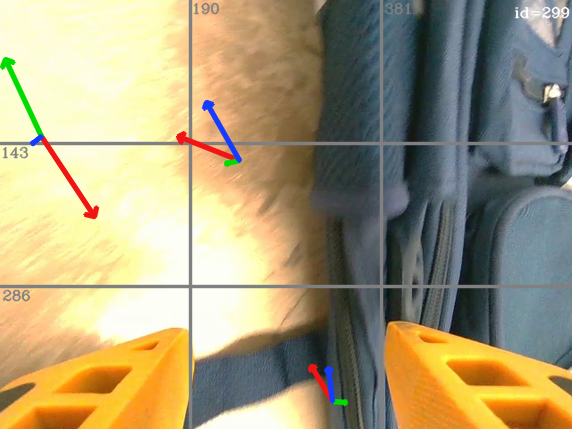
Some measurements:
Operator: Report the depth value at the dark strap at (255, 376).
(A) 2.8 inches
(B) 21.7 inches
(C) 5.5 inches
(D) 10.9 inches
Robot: (C)
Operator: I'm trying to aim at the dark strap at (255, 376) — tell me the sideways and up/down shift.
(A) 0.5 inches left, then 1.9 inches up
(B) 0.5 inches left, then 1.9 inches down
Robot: (B)
